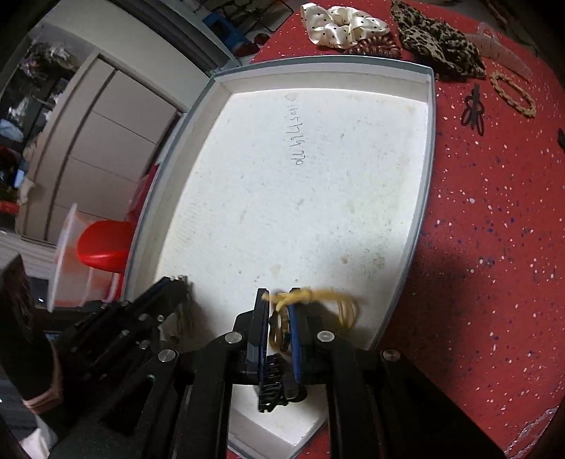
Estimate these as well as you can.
Q1. what depth is the spot at (194,335) at
Use a full sentence.
A1. From the look of it, the spot at (194,335) is 165 mm from the camera.

Q2. Please identify which of the spot at (162,140) and the spot at (293,106) is nearest the camera. Use a full sentence.
A2. The spot at (162,140) and the spot at (293,106) differ in depth, and the closer of them is the spot at (293,106).

Q3. Which is closer to the camera if you compare the spot at (126,210) and the spot at (241,242)? Use a full sentence.
A3. Between the spot at (126,210) and the spot at (241,242), the one closer to the camera is the spot at (241,242).

Q4. What distance is the spot at (396,330) from the camera at? Use a full sentence.
A4. The distance between the lens and the spot at (396,330) is 104 mm.

Q5. What is the distance between the spot at (392,256) and the spot at (194,335), measured point to point? Use a full sentence.
A5. The real-world distance between the spot at (392,256) and the spot at (194,335) is approximately 164 mm.

Q6. Camera distance of the spot at (392,256)? Use a full sentence.
A6. The distance between the lens and the spot at (392,256) is 110 mm.

